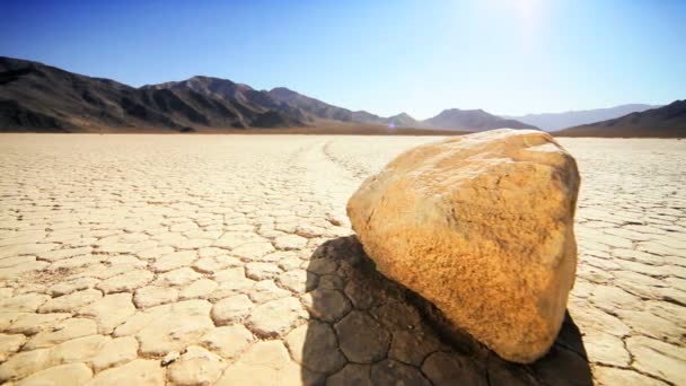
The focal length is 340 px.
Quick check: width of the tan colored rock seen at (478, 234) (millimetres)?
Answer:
Around 300 mm across.
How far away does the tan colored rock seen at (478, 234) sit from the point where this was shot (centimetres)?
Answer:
Approximately 45.5 cm.
